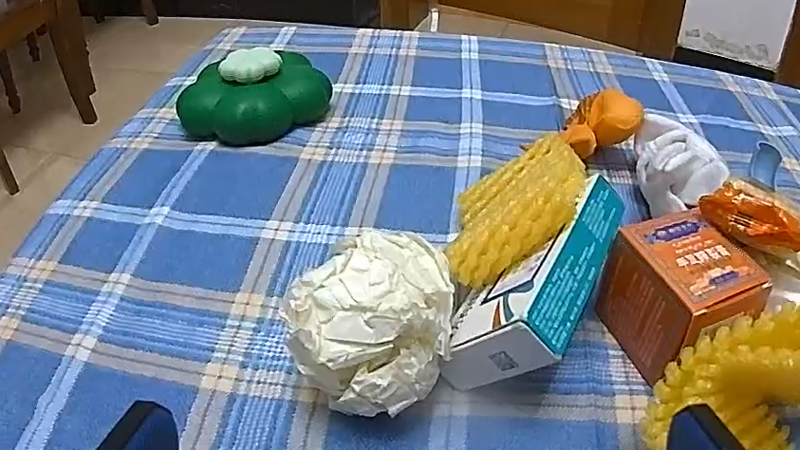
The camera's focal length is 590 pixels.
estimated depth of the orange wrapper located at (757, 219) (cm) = 19
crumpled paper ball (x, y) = (368, 319)
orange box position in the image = (681, 281)
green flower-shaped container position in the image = (254, 101)
